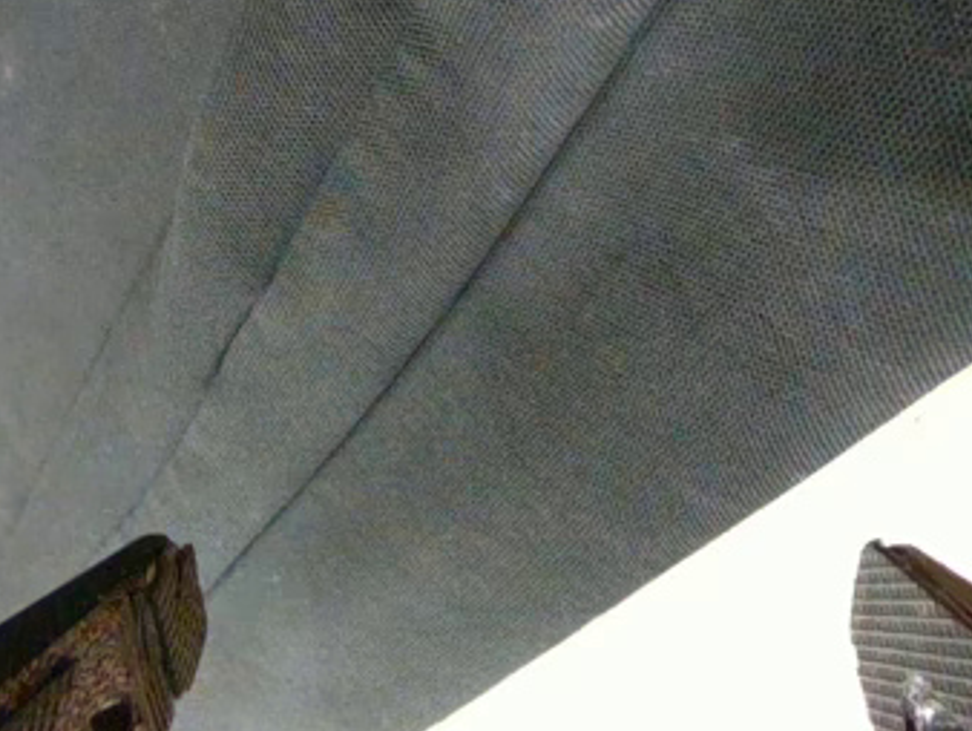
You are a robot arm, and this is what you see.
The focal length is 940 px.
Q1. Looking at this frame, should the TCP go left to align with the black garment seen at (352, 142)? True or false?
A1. True.

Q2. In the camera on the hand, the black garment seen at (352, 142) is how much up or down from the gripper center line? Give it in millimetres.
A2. 21mm up.

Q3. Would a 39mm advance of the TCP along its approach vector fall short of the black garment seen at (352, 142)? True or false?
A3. True.

